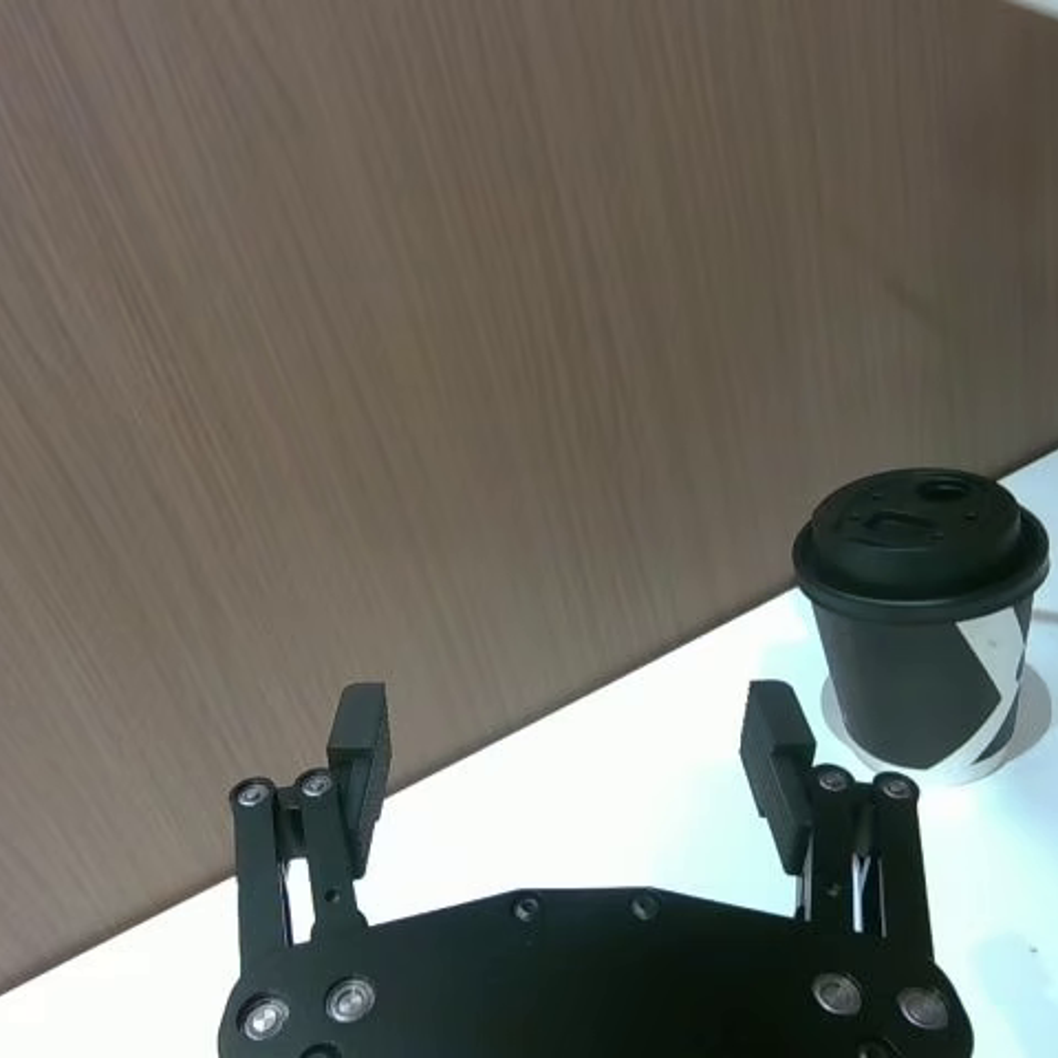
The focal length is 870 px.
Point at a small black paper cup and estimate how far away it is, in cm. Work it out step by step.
Position in the image: (922, 563)
Edge pixels: (810, 597), (1026, 643)
Size in pixels = sqrt((1026 - 810)^2 + (643 - 597)^2) = 221 px
Physical size: about 7.8 cm
Distance from the camera = focal length * physical size / size in pixels = 870 * 7.8 / 221 = 30.7 cm
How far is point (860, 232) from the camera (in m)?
0.446
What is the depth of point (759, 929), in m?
0.121
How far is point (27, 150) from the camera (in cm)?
29.0
